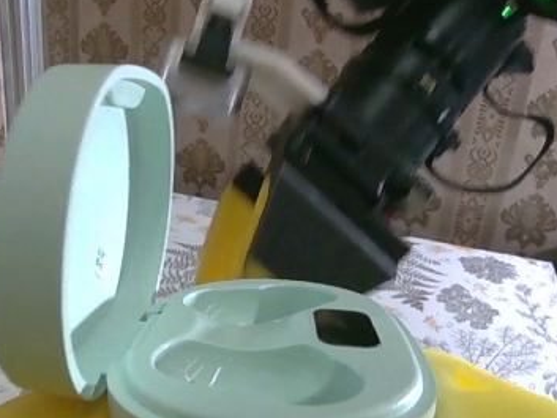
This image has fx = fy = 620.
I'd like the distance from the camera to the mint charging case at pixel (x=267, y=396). roughly 6.9 centimeters
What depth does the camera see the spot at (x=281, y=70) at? roughly 25.6 centimeters
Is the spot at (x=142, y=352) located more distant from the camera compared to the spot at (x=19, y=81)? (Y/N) N
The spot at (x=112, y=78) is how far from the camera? roughly 7.0 centimeters
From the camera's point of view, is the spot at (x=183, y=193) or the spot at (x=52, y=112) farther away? the spot at (x=183, y=193)
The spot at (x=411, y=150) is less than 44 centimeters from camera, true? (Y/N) Y
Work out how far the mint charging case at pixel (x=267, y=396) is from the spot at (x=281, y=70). roughly 20.3 centimeters
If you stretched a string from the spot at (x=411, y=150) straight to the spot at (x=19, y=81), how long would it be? roughly 68.8 centimeters
